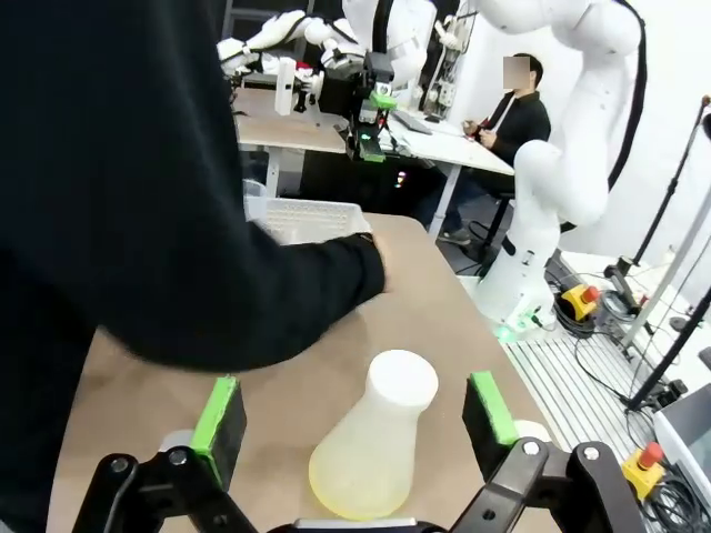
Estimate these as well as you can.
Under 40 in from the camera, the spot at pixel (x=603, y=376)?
yes
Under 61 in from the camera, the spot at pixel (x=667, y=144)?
no
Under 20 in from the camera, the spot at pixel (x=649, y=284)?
no
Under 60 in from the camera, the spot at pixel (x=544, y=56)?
no
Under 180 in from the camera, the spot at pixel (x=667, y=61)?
yes
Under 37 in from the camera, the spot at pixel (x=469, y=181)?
no
